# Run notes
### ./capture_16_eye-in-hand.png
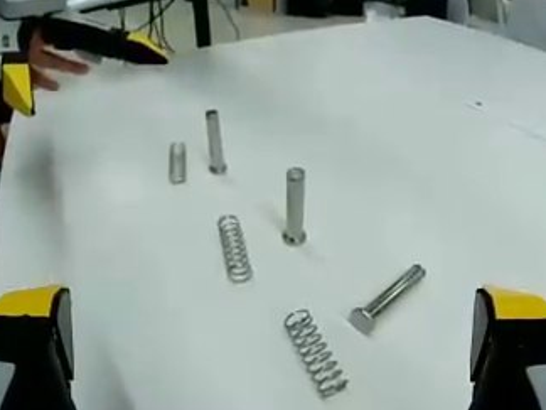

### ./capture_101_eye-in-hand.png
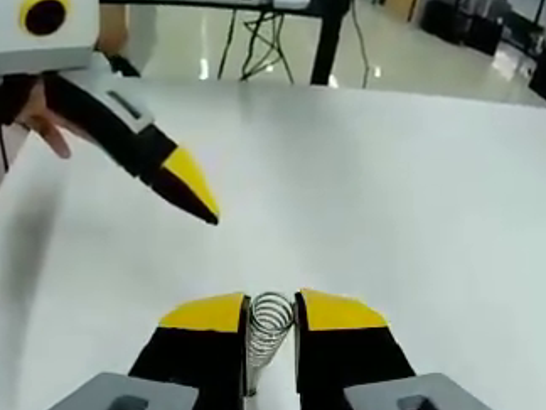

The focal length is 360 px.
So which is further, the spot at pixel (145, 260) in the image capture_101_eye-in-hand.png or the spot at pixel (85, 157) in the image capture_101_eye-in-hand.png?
The spot at pixel (85, 157) in the image capture_101_eye-in-hand.png

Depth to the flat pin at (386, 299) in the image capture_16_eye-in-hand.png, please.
Approximately 21.0 cm

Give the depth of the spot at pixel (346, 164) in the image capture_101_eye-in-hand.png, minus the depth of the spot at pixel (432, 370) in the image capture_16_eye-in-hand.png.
22.8 cm

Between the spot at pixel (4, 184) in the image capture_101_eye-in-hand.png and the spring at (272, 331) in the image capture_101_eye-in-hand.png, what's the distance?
Approximately 31.0 cm

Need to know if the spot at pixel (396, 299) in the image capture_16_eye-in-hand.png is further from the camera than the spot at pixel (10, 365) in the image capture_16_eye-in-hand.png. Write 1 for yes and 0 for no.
1

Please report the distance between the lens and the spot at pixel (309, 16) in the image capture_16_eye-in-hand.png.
Approximately 462.7 cm

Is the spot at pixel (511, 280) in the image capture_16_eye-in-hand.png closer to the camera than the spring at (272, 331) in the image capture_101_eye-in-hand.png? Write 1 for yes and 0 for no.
0

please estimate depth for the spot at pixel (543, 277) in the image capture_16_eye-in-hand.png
Approximately 20.7 cm

